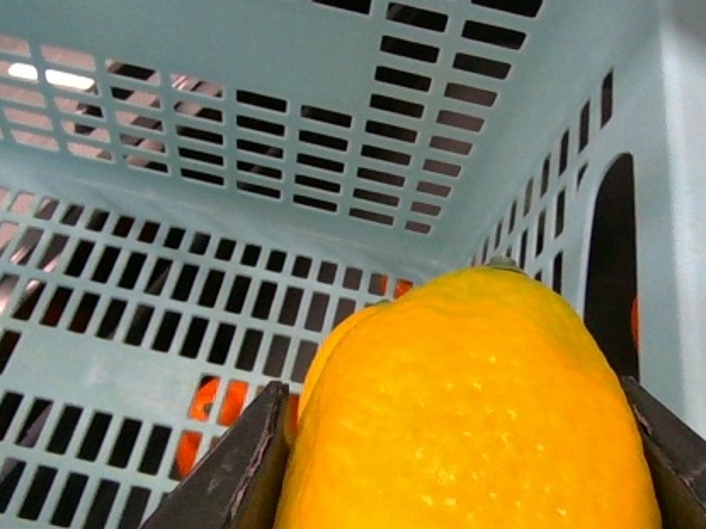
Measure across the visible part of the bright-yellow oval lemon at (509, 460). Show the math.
Actual size ~ 4.2 cm
Edge pixels: (291, 460), (645, 460)
Apparent size = 645 - 291 = 354 px
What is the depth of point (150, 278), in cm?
35.4
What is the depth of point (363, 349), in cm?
8.4
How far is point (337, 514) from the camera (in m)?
0.072
